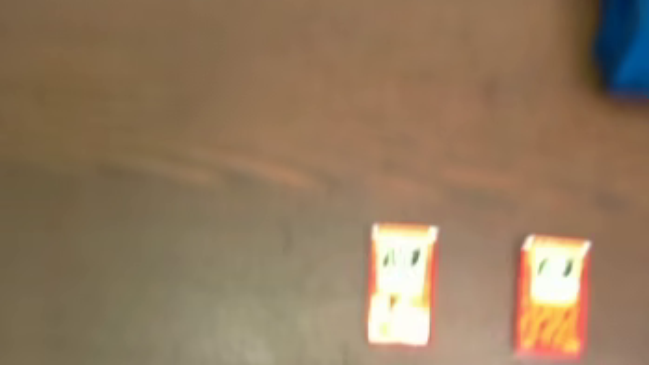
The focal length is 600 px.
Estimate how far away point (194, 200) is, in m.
0.355
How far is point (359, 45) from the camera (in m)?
0.379
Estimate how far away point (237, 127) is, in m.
0.365
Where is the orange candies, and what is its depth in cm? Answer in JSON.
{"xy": [402, 285], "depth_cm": 34.5}
